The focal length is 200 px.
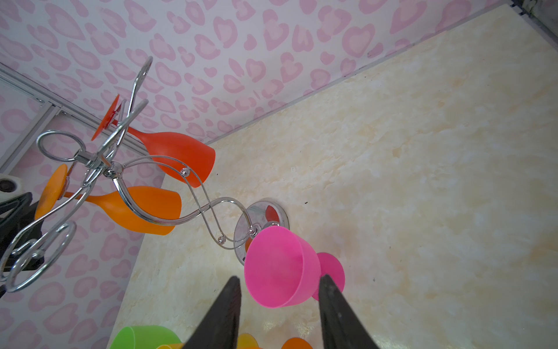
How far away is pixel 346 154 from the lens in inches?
16.71

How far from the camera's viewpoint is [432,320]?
255mm

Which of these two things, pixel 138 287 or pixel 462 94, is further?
pixel 138 287

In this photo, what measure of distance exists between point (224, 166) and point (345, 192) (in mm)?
409

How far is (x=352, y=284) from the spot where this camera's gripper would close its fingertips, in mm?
281

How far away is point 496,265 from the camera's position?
245 mm

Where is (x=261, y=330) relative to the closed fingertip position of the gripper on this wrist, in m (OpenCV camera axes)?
(-0.028, 0.221, 0.271)

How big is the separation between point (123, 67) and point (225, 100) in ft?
0.959

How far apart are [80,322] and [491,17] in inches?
50.64

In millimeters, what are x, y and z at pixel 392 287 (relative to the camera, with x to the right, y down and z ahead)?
(172, 156, 290)

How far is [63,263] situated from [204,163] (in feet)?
2.148

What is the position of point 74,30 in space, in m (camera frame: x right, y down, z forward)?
(-0.512, -0.342, 0.492)

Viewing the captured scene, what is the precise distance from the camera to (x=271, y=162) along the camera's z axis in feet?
1.762

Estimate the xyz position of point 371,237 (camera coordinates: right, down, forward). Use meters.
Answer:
(0.161, 0.098, 0.332)

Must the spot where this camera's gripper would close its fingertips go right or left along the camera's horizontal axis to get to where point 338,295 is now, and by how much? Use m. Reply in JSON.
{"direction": "right", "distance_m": 0.025}

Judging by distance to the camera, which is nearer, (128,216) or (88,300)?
(128,216)

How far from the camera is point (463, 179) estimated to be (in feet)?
0.979

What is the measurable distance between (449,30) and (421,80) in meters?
0.125

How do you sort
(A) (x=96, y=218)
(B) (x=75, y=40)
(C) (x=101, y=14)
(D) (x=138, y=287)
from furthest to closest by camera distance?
(A) (x=96, y=218), (D) (x=138, y=287), (B) (x=75, y=40), (C) (x=101, y=14)

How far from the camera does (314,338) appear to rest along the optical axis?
0.317 m

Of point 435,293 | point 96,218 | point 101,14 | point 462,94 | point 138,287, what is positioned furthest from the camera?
point 96,218

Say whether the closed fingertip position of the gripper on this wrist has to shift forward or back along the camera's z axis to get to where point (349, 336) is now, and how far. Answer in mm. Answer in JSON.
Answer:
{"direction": "back", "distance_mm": 36}

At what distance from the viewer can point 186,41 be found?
499 millimetres

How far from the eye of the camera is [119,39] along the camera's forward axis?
504mm

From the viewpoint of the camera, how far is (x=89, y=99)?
2.185 ft

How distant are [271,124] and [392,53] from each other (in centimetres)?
35.4
